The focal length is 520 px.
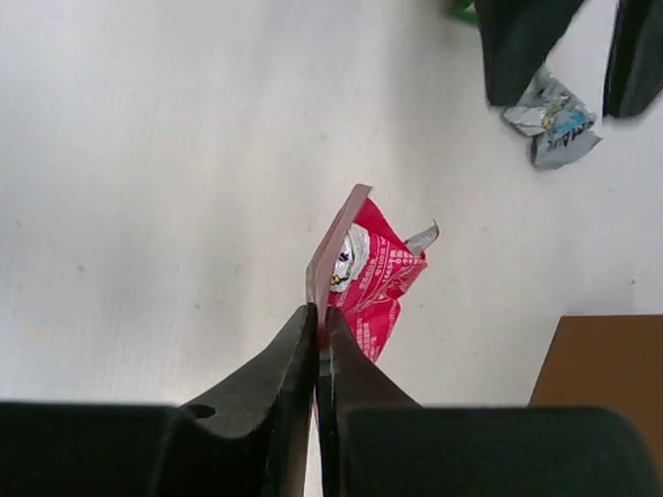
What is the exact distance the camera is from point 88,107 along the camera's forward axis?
11.82 inches

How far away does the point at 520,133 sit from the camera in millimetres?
447

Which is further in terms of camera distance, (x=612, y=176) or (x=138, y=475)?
(x=612, y=176)

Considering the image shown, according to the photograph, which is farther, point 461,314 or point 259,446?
point 461,314

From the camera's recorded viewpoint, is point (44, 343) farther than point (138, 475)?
Yes

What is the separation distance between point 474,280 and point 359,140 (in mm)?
139

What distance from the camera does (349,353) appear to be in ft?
0.34

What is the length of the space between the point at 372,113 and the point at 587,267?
0.24 meters

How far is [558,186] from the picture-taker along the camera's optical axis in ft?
1.50

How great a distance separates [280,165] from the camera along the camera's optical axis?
34.5 centimetres

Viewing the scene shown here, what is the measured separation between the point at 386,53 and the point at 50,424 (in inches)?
15.97

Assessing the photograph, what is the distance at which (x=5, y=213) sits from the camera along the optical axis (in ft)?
0.89

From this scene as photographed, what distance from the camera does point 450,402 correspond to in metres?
0.37

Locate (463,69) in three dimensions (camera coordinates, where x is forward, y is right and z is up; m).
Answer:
(0.432, 0.111, 0.150)

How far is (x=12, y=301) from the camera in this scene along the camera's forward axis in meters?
0.27

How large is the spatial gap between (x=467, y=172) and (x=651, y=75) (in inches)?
9.92

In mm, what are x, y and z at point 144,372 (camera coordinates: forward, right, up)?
(286, -104, -69)
